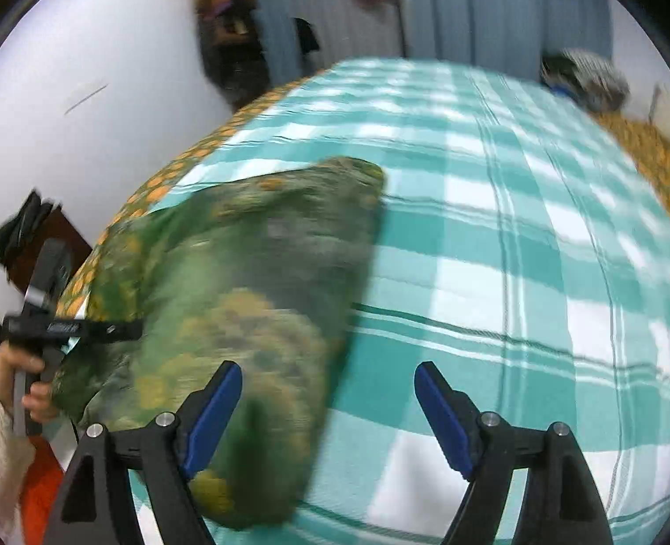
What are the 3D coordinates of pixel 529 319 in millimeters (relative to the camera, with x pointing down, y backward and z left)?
(44, -215, -195)

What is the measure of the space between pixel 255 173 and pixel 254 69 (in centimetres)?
203.5

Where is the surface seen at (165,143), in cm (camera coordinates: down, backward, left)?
(-101.7, -159.7, 128.4)

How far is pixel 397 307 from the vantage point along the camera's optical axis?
0.806 ft

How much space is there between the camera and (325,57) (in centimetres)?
275.8

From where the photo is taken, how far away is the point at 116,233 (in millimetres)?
243

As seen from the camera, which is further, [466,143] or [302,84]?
[302,84]

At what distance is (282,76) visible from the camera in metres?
1.936

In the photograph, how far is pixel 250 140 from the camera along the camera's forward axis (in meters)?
0.551

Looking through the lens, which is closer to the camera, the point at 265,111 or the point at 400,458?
the point at 400,458

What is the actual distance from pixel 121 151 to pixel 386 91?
5.605ft

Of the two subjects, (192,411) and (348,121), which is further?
(348,121)

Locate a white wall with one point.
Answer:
(88, 95)

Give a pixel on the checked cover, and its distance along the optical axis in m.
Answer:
[507,227], 0.292 m

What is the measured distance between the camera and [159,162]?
5.277 feet

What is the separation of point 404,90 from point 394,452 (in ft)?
2.924

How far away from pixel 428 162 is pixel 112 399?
1.677ft

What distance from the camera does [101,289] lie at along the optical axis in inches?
8.41

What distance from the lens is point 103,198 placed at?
1227 millimetres
